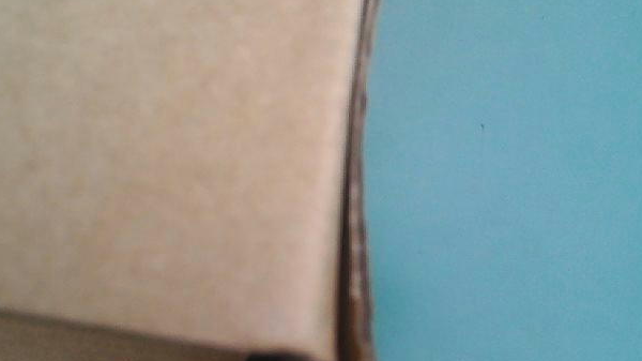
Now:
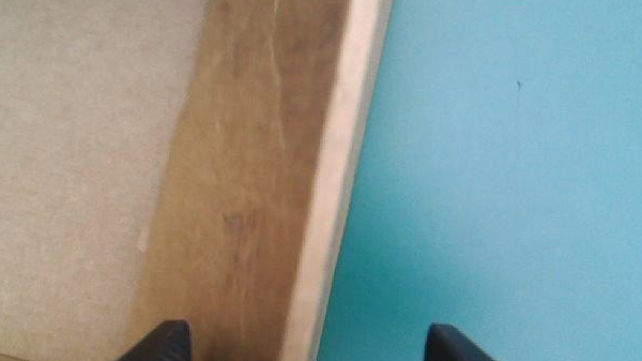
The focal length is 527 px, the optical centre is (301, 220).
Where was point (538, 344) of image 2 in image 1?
[502, 324]
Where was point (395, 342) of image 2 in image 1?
[394, 325]
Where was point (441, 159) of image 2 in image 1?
[427, 183]
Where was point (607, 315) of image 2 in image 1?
[551, 301]
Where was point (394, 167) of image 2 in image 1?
[392, 189]
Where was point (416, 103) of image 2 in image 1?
[409, 141]
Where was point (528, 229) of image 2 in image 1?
[492, 237]
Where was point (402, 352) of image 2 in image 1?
[400, 334]
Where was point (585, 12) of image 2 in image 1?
[530, 78]
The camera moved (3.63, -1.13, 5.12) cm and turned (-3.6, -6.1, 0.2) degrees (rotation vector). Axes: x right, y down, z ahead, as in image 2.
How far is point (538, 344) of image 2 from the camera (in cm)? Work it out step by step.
In image 1: (502, 324)
Lens distortion: small
With the camera's turn undone = (502, 324) rotated by (3.6, 6.1, -0.2) degrees = (567, 293)
Parallax in y = 293 - 344 = -51 px
Pixels from centre = 293 - 220 = 73 px
Depth = (focal length * move down - pixels from centre * move ahead) / parallax = (527 * (-1.13) - 73 * 5.12) / (-51) = (-595.51 - 373.76) / (-51) = -969.27 / (-51) = 19.0 cm
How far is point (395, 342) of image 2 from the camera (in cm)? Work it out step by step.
In image 1: (394, 325)
Lens distortion: small
With the camera's turn undone = (394, 325) rotated by (3.6, 6.1, -0.2) degrees = (452, 293)
Parallax in x = 452 - 395 = 57 px
Pixels from centre = 452 - 301 = 151 px
Depth = (focal length * move right - pixels from centre * move ahead) / parallax = (527 * 3.63 - 151 * 5.12) / 57 = (1913.01 - 773.12) / 57 = 1139.89 / 57 = 20.0 cm
